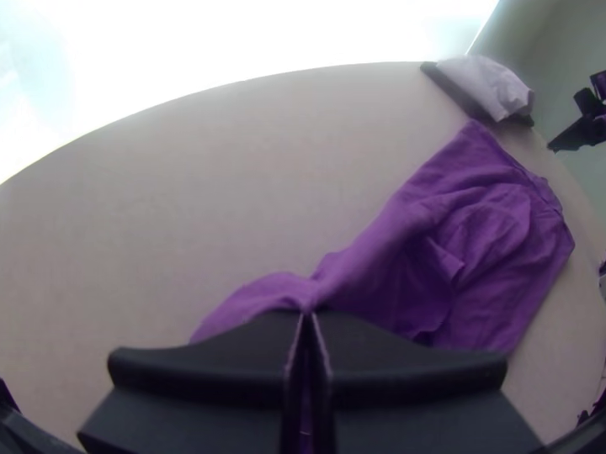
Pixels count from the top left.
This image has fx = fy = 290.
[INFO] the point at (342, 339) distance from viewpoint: 6.2 centimetres
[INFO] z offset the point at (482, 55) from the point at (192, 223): 62.0 centimetres
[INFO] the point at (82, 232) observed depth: 21.6 centimetres
